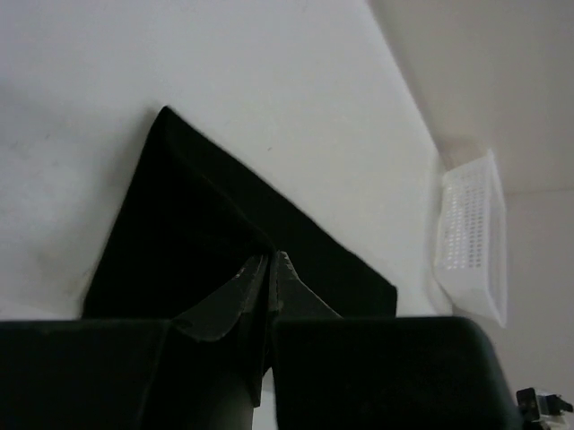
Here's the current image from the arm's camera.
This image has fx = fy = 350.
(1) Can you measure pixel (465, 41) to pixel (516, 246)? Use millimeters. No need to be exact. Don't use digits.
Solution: Five hundred forty-one millimetres
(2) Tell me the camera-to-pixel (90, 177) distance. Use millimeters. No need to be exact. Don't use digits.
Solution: Two hundred six millimetres
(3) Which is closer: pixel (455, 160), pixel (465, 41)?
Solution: Pixel (465, 41)
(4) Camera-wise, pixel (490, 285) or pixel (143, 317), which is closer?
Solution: Pixel (143, 317)
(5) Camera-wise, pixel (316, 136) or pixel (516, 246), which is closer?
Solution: Pixel (316, 136)
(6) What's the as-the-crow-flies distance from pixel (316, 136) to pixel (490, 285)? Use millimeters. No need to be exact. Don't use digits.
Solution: Six hundred ninety-two millimetres
